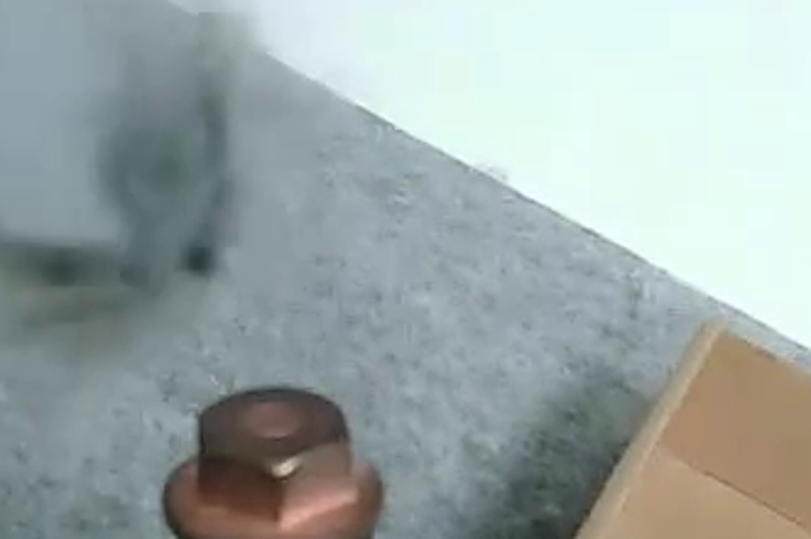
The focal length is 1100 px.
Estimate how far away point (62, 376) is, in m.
0.311
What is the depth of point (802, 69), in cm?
41.5
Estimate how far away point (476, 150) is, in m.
0.498
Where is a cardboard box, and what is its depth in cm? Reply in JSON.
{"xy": [782, 535], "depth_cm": 34.9}
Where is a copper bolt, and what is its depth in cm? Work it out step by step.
Location: (275, 488)
Edge pixels: (198, 453), (380, 503)
Apparent span = √((380 − 198)² + (503 − 453)²) = 189 px
Physical span ≈ 1.8 cm
Distance = focal length × physical span / apparent span = 1100 × 1.8 / 189 = 10.5 cm
